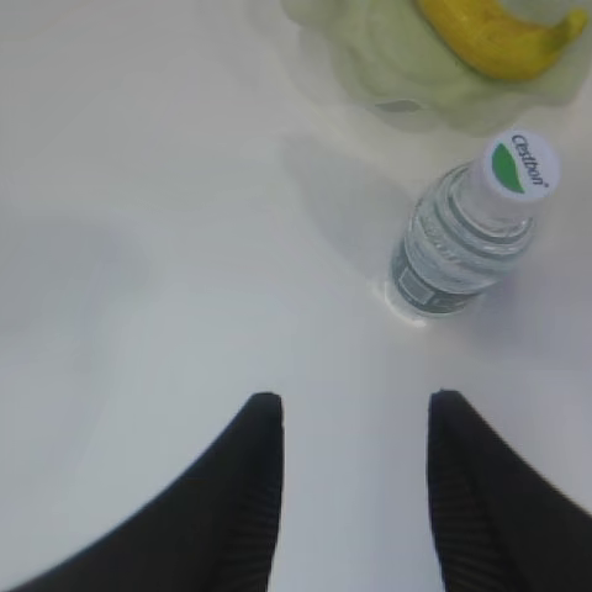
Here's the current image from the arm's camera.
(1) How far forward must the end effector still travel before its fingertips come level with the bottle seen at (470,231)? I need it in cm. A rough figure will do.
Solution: That'd be 16 cm.
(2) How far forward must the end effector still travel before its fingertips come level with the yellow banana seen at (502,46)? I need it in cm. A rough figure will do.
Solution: That'd be 33 cm.
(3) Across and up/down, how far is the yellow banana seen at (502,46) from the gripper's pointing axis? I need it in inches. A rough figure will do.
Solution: Shift 4 in right and 3 in up.
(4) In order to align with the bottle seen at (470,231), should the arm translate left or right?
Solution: Going by the photo, right.
